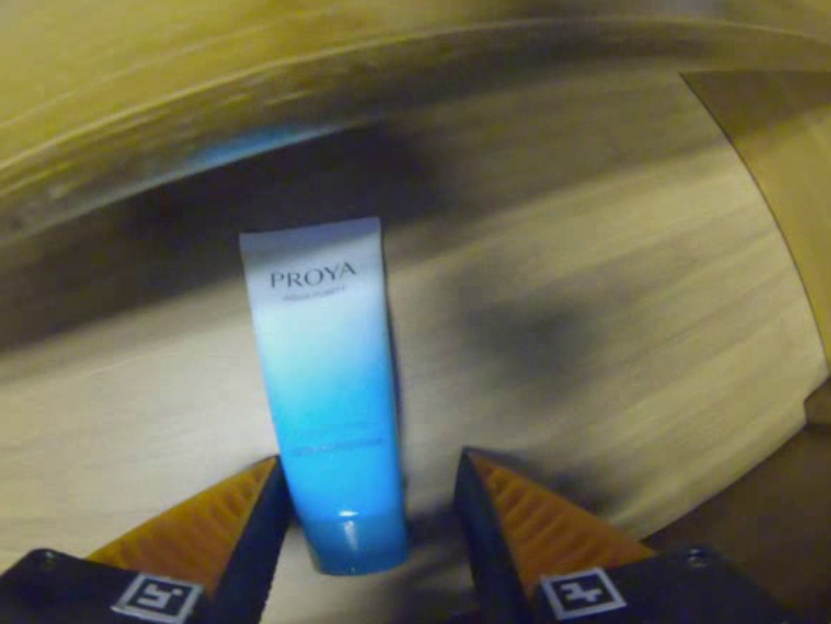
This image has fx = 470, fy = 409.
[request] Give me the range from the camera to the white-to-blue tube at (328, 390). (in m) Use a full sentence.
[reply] The white-to-blue tube at (328, 390) has a depth from the camera of 0.141 m.
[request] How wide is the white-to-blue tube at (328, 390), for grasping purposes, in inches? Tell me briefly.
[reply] The white-to-blue tube at (328, 390) is approximately 1.6 in in width.
